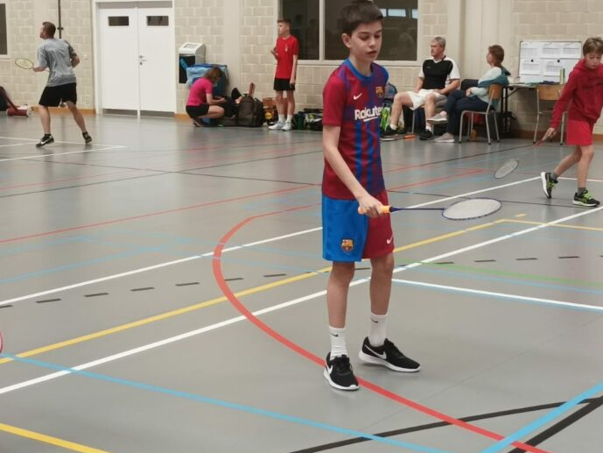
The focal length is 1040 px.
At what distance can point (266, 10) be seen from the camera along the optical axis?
21.6 meters

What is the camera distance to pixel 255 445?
4302 millimetres

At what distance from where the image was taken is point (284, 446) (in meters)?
4.29

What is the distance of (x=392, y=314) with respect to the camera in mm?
6569

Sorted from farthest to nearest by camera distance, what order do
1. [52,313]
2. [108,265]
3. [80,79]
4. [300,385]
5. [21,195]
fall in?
1. [80,79]
2. [21,195]
3. [108,265]
4. [52,313]
5. [300,385]

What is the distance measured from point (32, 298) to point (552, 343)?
338cm

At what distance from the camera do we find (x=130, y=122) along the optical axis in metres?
22.4

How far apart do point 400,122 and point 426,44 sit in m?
1.72

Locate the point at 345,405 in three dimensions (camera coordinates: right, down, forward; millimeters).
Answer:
(204, 833, 4848)

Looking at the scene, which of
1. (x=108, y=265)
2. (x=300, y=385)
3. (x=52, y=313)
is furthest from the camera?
(x=108, y=265)

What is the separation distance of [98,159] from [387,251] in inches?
418

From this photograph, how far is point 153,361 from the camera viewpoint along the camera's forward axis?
552 centimetres

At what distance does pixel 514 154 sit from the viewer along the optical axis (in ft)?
53.5

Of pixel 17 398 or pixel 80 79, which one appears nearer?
pixel 17 398

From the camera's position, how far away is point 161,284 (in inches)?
289

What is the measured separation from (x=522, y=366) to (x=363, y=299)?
1.74 m

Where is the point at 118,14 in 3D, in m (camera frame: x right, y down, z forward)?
(-4.24, -4.91, 23.96)

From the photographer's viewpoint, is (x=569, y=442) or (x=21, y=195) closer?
(x=569, y=442)

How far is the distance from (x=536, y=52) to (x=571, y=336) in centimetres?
1319

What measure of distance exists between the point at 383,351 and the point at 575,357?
3.42 feet

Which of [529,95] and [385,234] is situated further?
[529,95]

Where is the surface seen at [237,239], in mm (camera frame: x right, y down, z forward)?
(-558, 115, 9048)

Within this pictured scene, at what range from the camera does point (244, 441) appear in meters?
4.36
